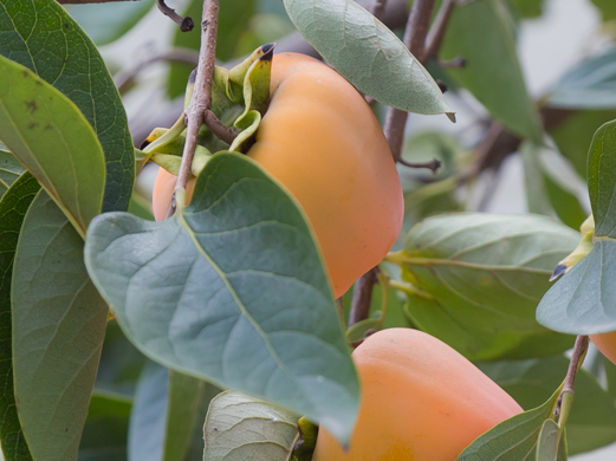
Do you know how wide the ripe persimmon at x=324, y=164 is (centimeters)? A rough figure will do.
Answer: 7 centimeters
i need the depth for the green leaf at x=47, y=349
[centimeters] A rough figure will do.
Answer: 31 centimeters
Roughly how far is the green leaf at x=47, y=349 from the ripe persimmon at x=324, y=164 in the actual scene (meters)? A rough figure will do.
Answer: 0.09 meters
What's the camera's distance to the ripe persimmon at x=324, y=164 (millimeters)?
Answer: 335 millimeters
